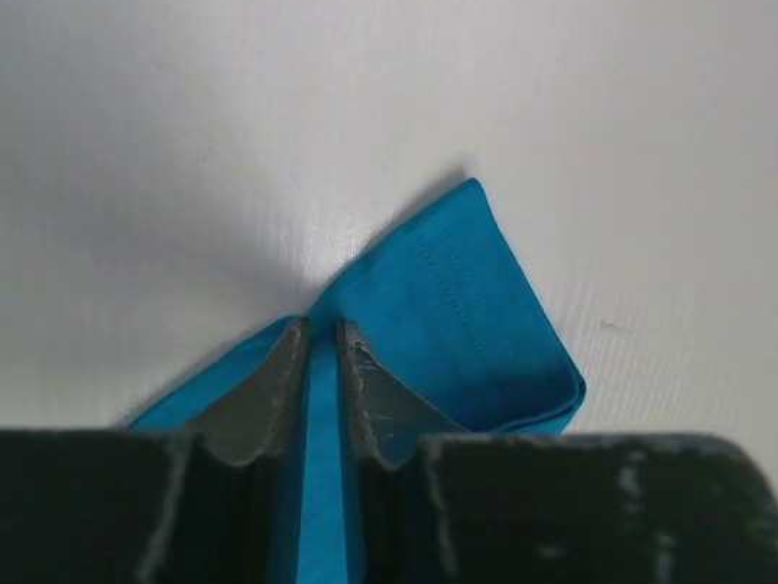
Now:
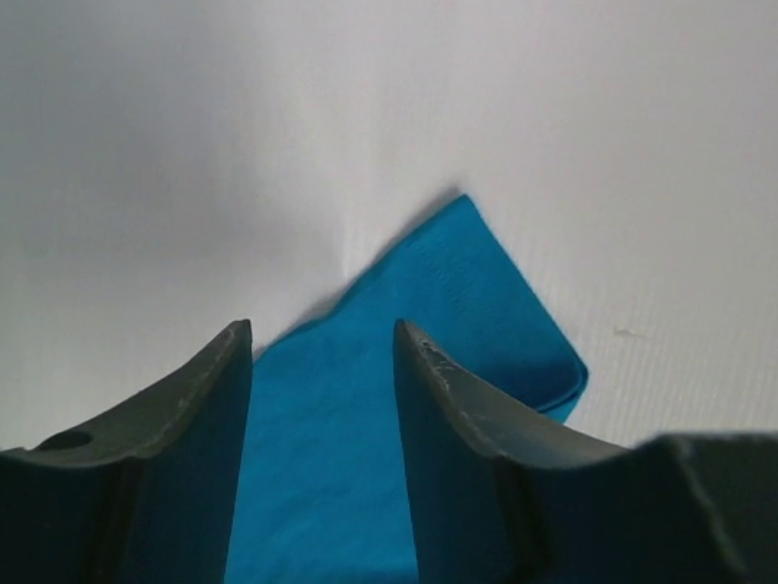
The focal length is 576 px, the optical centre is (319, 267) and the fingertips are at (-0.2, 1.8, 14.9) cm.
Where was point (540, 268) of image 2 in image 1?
[544, 266]
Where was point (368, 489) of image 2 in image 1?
[330, 514]
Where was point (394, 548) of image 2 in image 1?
[342, 579]
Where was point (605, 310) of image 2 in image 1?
[607, 314]
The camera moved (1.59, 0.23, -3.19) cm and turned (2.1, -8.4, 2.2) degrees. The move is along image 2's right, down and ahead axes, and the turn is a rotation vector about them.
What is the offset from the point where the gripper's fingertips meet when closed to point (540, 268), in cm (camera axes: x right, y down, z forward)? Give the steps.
Same point in image 1: (544, 266)
Lens distortion: small
Without the rotation = (544, 266) rotated by (-2.1, 8.4, -2.2) degrees = (648, 277)
Shift in x = 648 − 540 = 108 px
Pixels from centre = 648 − 319 = 329 px
Depth = (focal length × move right − pixels from centre × move ahead) ÷ shift = (576 × 1.59 − 329 × (-3.19)) ÷ 108 = (915.84 − (-1049.51)) ÷ 108 = 1965.35 ÷ 108 = 18.2 cm
Right of the camera = (x − centre x) × depth ÷ focal length = (540 − 319) × 18.2 ÷ 576 = 7.0 cm
Down from the camera = (y − centre y) × depth ÷ focal length = (268 − 267) × 18.2 ÷ 576 = 0.0 cm
From the fingertips = (right, down, depth) − fingertips = (7.0, 0.0, 18.2) − (-0.2, 1.8, 14.9) = (7.2, -1.8, 3.3) cm
Is that point where the fingertips would close? no
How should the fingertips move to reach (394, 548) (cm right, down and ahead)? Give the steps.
Same point in image 1: (342, 579)
Lens distortion: small
Without the rotation = (342, 579) rotated by (-2.1, 8.4, -2.2) degrees = (442, 610)
Shift in y = 610 − 548 = 62 px
Pixels from centre = 610 − 267 = 343 px
Depth = (focal length × move down − pixels from centre × move ahead) ÷ shift = (576 × 0.23 − 343 × (-3.19)) ÷ 62 = (132.48 − (-1094.17)) ÷ 62 = 1226.65 ÷ 62 = 19.8 cm
Right of the camera = (x − centre x) × depth ÷ focal length = (394 − 319) × 19.8 ÷ 576 = 2.6 cm
Down from the camera = (y − centre y) × depth ÷ focal length = (548 − 267) × 19.8 ÷ 576 = 9.7 cm
From the fingertips = (right, down, depth) − fingertips = (2.6, 9.7, 19.8) − (-0.2, 1.8, 14.9) = (2.8, 7.9, 4.9) cm
Is that point where the fingertips would close? no
